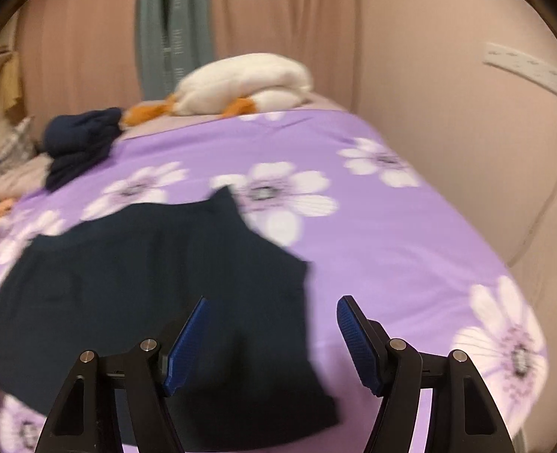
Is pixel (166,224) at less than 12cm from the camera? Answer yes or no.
No
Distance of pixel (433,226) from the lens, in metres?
0.310
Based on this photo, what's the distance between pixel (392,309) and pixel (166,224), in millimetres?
298
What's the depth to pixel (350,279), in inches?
9.5
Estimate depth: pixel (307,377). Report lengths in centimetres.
14.7
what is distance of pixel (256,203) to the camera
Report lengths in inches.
14.3
